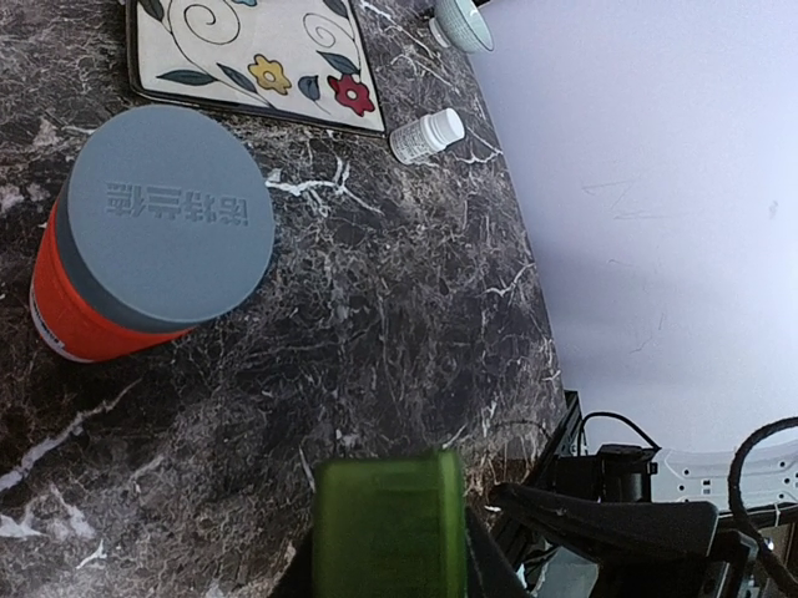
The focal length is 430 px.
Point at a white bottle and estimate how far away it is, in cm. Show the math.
Position in the image: (428, 136)
Opposite edges: (419, 119), (435, 152)
Size in the image = √((435 − 419)² + (152 − 119)²) = 37 px
Actual size ≈ 3.1 cm
Distance = focal length × actual size ÷ size in the image = 430 × 3.1 ÷ 37 = 36.0 cm
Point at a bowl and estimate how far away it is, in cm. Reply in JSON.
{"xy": [458, 25], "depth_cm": 47.0}
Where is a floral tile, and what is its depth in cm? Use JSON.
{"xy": [281, 59], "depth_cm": 25.5}
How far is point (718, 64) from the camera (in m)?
0.444
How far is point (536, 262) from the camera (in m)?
0.680
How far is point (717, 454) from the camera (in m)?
0.351
